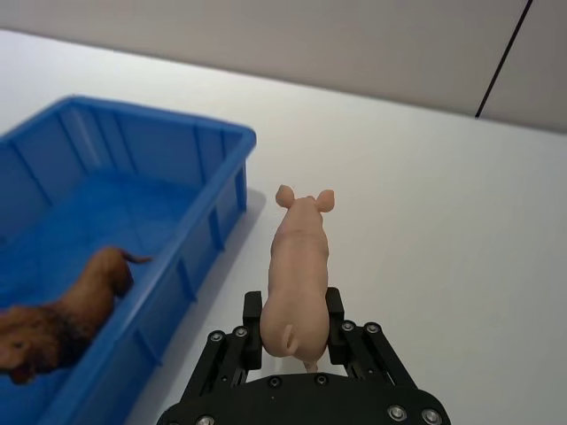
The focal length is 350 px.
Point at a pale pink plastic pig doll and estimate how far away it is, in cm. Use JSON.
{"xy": [299, 251], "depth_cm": 16.7}
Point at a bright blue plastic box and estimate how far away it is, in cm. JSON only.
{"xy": [213, 134], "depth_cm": 27.8}
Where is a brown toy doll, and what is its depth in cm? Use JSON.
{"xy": [71, 319], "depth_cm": 16.9}
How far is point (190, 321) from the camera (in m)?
0.23
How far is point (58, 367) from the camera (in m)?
0.16
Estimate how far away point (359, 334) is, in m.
0.14
